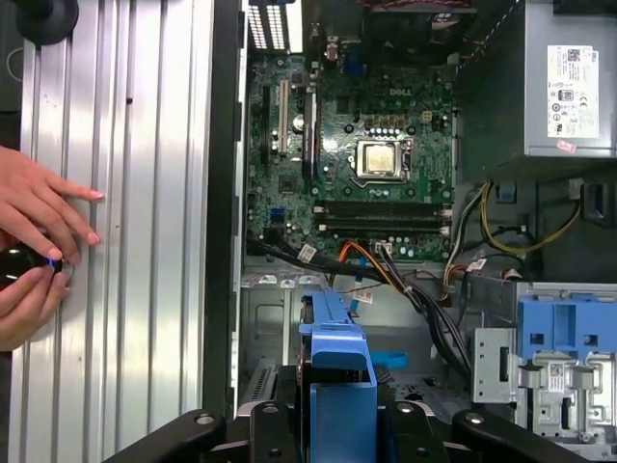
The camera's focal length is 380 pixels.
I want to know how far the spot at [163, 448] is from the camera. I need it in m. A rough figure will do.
Around 0.09 m
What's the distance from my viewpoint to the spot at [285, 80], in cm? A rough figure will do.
Around 46 cm
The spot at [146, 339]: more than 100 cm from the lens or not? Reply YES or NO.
NO
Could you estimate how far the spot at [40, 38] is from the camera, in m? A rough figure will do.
Around 0.48 m
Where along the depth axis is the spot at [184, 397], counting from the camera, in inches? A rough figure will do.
Around 19 in
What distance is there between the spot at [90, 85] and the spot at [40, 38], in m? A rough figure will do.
Around 0.09 m
